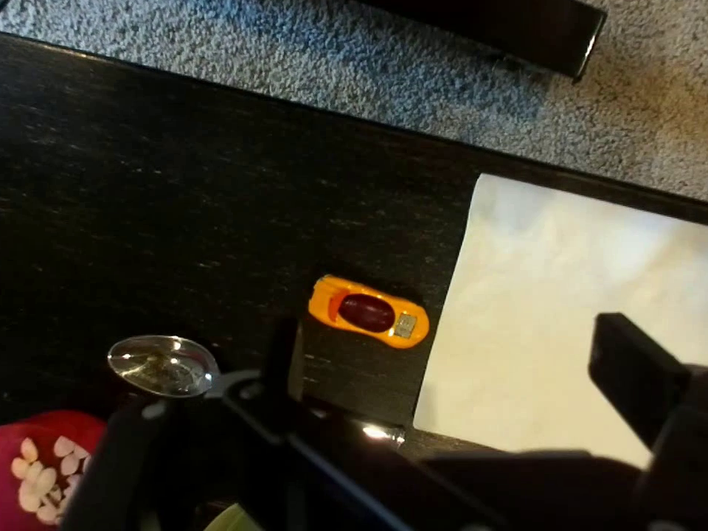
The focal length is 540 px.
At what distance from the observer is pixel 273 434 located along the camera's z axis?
0.097 m

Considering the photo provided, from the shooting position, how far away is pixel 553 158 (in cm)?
69.6

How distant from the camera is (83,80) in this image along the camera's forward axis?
328mm

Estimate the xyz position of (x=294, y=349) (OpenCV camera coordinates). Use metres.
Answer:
(-0.015, 0.021, 0.134)

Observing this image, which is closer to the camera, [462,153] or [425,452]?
[462,153]

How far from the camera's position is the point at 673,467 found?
83 millimetres

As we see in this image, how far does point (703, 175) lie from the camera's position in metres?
0.680

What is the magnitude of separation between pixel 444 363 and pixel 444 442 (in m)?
0.055

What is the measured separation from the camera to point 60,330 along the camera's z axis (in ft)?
1.186

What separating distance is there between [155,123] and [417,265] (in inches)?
7.15

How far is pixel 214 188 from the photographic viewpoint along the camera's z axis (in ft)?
1.089

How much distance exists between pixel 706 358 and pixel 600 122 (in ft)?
1.435

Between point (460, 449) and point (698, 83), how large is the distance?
573mm

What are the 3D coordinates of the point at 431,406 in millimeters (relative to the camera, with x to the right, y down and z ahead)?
(49, 91, 347)

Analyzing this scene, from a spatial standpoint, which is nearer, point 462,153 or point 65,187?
point 462,153

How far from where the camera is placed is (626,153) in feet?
2.244

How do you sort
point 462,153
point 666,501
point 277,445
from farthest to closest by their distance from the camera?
point 462,153 → point 277,445 → point 666,501
